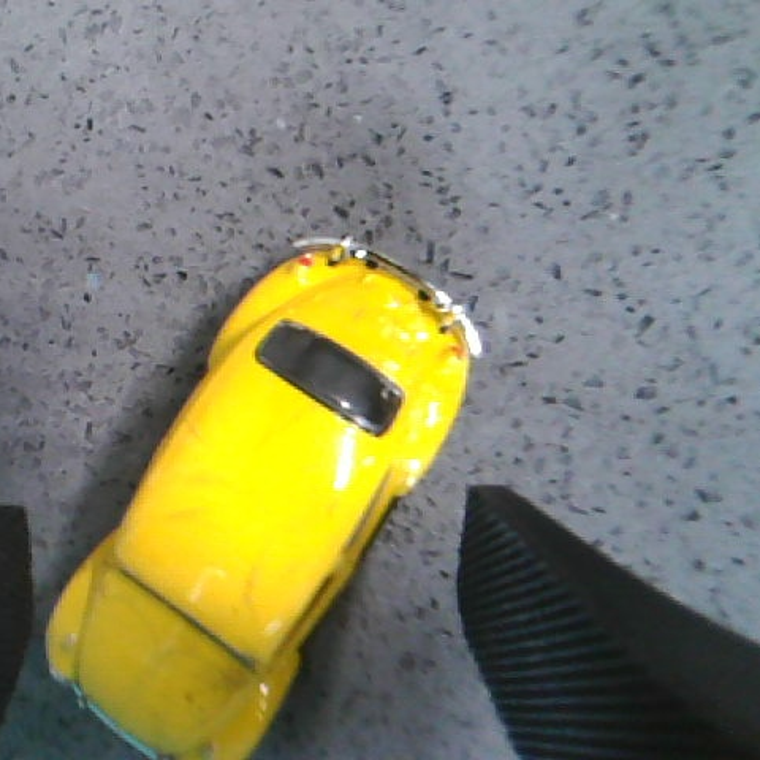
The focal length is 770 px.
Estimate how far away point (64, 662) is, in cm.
14.9
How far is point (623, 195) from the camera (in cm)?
15.0
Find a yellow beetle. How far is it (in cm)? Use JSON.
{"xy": [322, 410], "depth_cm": 13.0}
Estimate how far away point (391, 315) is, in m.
0.14
